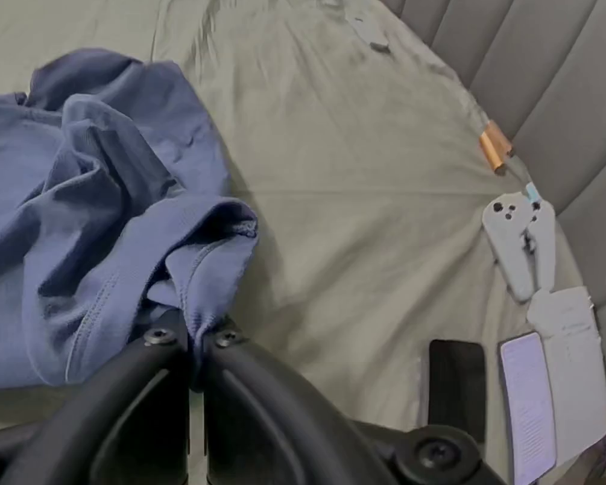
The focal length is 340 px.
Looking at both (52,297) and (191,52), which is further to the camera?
(191,52)

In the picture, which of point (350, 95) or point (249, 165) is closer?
point (249, 165)

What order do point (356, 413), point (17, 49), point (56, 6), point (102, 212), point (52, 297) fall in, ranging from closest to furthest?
1. point (52, 297)
2. point (102, 212)
3. point (356, 413)
4. point (17, 49)
5. point (56, 6)

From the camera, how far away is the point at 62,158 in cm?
19.4

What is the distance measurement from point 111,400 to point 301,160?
321mm

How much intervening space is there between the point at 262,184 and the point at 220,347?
0.25 meters

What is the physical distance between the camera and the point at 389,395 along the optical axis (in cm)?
26.0

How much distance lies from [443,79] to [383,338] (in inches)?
22.02

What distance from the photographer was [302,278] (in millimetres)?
286

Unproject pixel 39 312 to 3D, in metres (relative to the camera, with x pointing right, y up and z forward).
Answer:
(-0.136, -0.046, 0.146)

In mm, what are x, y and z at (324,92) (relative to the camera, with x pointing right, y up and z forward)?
(37, 201, 444)

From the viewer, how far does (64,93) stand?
0.27 metres

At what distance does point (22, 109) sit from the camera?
0.24 meters

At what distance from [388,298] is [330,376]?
0.09 meters

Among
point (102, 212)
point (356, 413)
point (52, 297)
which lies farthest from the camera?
point (356, 413)

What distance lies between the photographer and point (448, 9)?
620mm

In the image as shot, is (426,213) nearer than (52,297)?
No

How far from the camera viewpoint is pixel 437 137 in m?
0.48

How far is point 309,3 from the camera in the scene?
655 mm

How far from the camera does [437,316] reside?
0.32 metres

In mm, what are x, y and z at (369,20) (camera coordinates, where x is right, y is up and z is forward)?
(188, 496, 688)

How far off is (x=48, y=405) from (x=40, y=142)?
231 millimetres

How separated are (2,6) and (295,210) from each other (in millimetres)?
633
